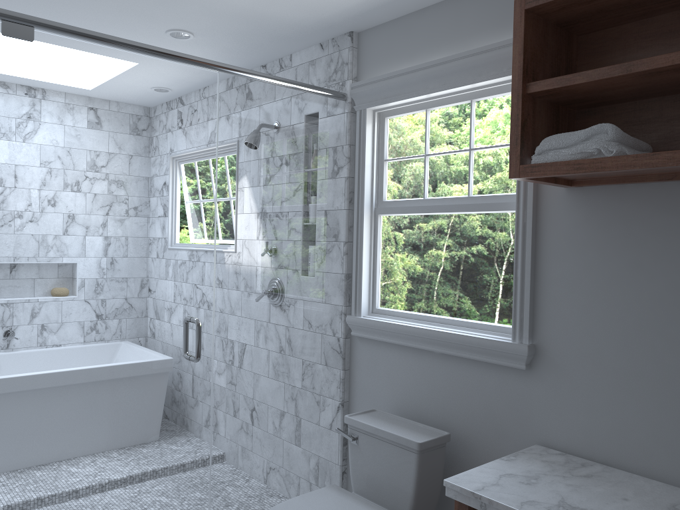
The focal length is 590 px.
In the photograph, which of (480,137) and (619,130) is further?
(480,137)

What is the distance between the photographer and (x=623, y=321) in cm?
196

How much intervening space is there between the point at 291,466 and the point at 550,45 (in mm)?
4305

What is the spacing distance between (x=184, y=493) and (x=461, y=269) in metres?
10.7

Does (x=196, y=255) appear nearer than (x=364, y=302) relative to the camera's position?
No

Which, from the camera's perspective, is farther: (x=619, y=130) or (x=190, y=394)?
(x=190, y=394)

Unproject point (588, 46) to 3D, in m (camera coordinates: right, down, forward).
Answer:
(0.86, -0.72, 2.04)

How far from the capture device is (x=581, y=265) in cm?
207

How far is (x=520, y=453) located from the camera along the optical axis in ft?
6.83

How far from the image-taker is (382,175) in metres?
2.92

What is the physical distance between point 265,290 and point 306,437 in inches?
55.3

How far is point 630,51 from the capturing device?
193 centimetres

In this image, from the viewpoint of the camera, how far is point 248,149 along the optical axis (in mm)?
6563

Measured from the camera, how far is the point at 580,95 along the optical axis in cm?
186

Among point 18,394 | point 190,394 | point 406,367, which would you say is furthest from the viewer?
point 190,394

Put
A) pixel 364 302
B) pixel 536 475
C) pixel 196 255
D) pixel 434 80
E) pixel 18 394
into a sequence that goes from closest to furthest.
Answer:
pixel 536 475
pixel 434 80
pixel 364 302
pixel 18 394
pixel 196 255

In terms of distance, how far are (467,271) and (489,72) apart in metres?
12.3

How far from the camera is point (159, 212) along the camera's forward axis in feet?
21.8

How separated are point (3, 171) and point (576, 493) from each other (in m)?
6.11

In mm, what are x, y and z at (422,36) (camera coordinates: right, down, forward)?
(367, -978, 2632)

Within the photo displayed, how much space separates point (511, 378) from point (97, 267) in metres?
4.97

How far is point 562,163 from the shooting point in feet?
5.72

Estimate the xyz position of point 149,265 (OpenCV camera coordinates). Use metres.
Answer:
(-2.09, 0.11, 6.46)
